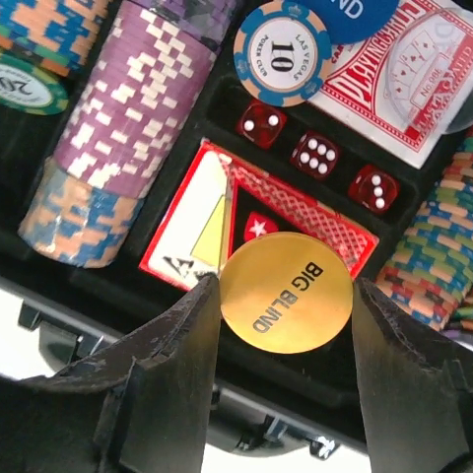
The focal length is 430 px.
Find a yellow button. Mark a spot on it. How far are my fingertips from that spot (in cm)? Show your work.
Where the fingertips would meet: at (287, 285), depth ~ 14.9 cm
Yellow button: at (289, 317), depth ~ 14.9 cm
Ahead = object depth - fingertip depth = 14.9 - 14.9 = 0.0 cm
Right of the fingertips ~ 0.0 cm
Down from the fingertips ~ 1.2 cm
Straight-line distance = sqrt(ahead**2 + right**2 + down**2) = sqrt(0.0**2 + 0.0**2 + 1.2**2) = 1.2 cm
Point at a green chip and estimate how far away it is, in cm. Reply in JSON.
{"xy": [14, 80], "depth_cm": 16.5}
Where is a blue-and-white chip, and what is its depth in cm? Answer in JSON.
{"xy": [283, 51], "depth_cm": 17.0}
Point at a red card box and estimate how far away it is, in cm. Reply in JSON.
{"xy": [305, 222], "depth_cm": 18.5}
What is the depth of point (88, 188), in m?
0.162
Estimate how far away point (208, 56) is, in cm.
16.4
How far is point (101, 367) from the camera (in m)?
0.073
